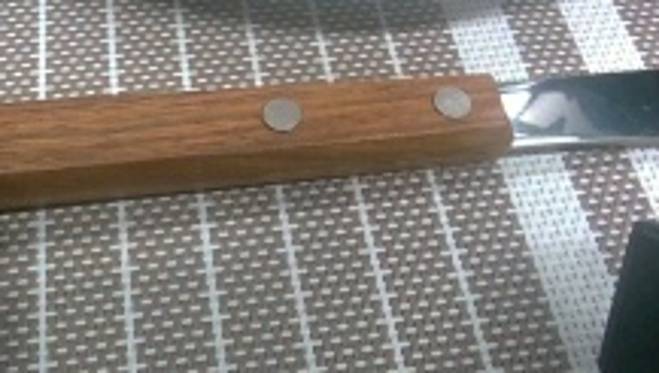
1. What is the depth value of the wooden handle located at 189,137?
0.095 m.
2. How long would a straight line from the wooden handle located at 189,137 to point 338,216 be?
0.027 m.
3. i need the depth for point 25,304
0.091 m.
4. Compared with point 25,368, is point 575,250 farther from the camera? Write 1 for yes and 0 for no.
1
5. Less than 0.07 m from the camera: is that where point 338,216 is? Write 1 for yes and 0 for no.
0
6. Can you tell how far point 408,201 is from the camera?
0.109 m.
7. i need the depth for point 138,250
0.098 m.
